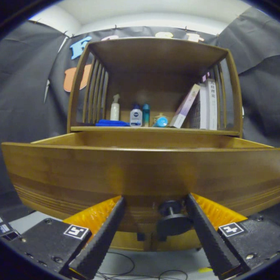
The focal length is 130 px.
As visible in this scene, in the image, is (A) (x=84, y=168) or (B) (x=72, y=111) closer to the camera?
(A) (x=84, y=168)

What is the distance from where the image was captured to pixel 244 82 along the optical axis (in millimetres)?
703

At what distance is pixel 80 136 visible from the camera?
0.363 m

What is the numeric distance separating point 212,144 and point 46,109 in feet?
4.073

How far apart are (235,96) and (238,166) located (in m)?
0.353

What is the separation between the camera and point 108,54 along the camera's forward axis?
44.8cm

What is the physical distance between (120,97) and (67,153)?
61.3cm

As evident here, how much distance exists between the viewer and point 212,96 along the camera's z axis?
47.7cm

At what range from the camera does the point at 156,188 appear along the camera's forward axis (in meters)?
0.135

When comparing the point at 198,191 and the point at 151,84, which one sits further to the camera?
the point at 151,84

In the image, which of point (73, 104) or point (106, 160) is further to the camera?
point (73, 104)

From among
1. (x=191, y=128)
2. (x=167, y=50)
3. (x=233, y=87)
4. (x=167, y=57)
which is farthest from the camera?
(x=191, y=128)

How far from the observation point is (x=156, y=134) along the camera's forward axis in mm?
376

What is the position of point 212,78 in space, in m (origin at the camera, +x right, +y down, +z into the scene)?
(0.324, -0.333, 0.491)

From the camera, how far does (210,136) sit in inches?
14.69

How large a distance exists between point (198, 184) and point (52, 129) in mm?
1189

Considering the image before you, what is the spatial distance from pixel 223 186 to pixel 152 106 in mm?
604

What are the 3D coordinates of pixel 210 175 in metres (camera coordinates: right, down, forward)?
(0.077, 0.045, 0.129)

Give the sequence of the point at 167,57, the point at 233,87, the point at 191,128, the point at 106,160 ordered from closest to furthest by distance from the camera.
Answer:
the point at 106,160 → the point at 233,87 → the point at 167,57 → the point at 191,128

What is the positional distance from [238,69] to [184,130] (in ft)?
3.304

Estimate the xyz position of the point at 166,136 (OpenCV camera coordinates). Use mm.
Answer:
(75, -10, 376)

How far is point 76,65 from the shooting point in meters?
0.942

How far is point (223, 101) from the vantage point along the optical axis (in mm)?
418
